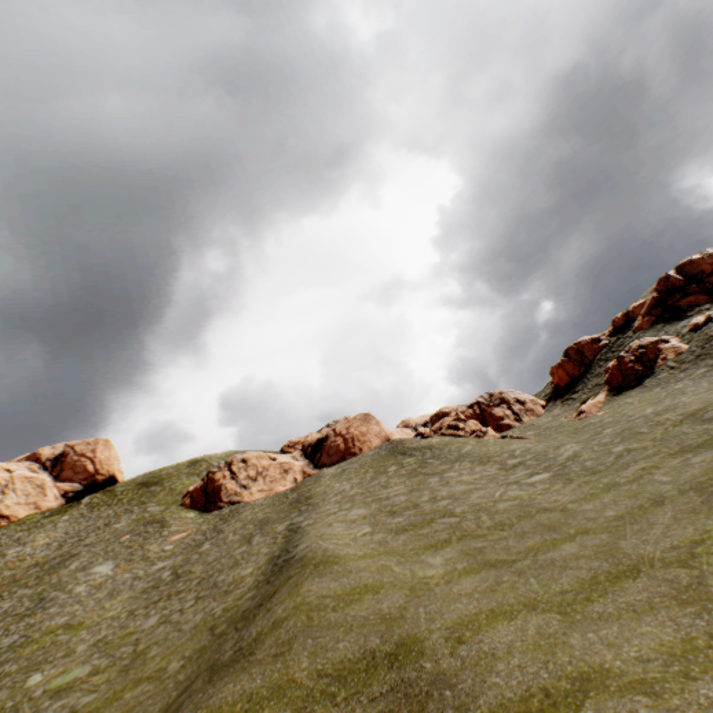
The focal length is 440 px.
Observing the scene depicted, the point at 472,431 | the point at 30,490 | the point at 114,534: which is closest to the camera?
the point at 472,431

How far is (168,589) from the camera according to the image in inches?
1082

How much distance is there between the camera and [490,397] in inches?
1922

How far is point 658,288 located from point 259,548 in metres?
41.5

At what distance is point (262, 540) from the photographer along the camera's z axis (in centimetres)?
2834

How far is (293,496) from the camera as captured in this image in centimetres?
3852

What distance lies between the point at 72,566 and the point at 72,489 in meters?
36.5

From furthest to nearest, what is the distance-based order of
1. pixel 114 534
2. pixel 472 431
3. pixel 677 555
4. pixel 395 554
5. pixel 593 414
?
pixel 114 534 → pixel 472 431 → pixel 593 414 → pixel 395 554 → pixel 677 555

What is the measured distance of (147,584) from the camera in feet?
99.9

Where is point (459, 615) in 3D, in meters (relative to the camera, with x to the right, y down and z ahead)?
(2.58, 6.42, 10.87)

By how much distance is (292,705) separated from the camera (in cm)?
995

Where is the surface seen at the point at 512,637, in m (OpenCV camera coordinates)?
(3.33, 5.95, 9.21)

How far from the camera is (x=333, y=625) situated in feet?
40.6

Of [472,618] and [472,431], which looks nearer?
[472,618]

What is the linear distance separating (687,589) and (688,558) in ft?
4.42

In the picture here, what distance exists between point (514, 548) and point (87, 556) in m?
39.7

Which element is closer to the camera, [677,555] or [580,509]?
[677,555]

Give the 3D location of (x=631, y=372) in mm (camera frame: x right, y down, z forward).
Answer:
(22104, 1337, 33773)

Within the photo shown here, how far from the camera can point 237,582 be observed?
74.2ft

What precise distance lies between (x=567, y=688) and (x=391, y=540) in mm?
11557

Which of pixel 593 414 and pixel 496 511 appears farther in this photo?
pixel 593 414

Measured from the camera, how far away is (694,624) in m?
7.75

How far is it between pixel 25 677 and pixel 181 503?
108 feet
